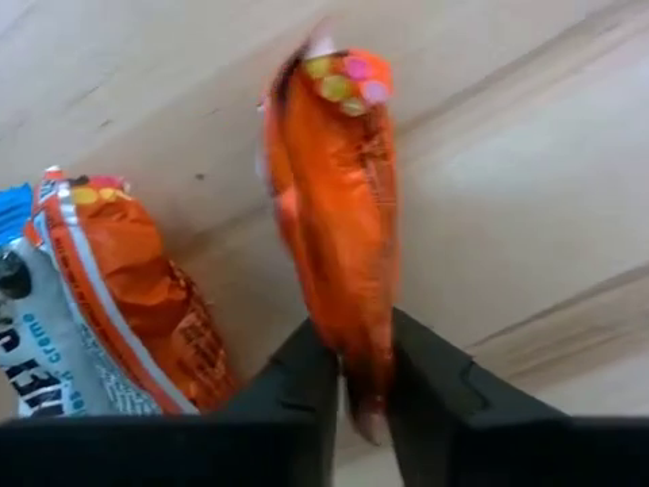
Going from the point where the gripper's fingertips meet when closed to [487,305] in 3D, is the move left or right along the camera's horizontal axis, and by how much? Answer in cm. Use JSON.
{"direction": "right", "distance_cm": 3.1}

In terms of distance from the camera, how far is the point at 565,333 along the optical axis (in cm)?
10.7

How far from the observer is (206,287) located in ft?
0.357

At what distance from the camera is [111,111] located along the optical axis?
102mm

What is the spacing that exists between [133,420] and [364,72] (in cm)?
6.2

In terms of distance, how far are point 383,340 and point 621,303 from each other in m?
0.065

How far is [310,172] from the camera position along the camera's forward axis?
7.4 cm

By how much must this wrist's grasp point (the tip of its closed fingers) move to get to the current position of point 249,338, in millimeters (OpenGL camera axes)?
(-28, -4, -1)

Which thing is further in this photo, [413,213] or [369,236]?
[413,213]

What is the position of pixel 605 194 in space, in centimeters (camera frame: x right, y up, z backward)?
(6.4, 1.1, -10.0)

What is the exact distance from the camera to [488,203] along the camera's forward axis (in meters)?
0.102

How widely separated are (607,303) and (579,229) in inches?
0.78

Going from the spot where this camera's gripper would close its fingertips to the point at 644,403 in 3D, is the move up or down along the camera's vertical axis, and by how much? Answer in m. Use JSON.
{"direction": "down", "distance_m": 0.020}

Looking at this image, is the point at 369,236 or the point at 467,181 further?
the point at 467,181

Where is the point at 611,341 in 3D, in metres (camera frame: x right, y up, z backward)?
(0.070, -0.024, -0.106)

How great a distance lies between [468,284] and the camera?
0.105m

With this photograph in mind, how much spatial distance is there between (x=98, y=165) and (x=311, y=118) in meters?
0.061

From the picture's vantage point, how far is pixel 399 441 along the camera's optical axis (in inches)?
3.35

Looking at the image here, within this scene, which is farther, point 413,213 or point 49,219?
point 413,213

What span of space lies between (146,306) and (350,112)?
0.055 metres

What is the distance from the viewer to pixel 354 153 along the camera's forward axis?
0.075m

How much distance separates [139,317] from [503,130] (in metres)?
0.087

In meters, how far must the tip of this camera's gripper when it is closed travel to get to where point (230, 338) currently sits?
0.033

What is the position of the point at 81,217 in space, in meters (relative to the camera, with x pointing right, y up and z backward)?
(-0.047, 0.005, -0.084)

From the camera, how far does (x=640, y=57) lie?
0.309ft
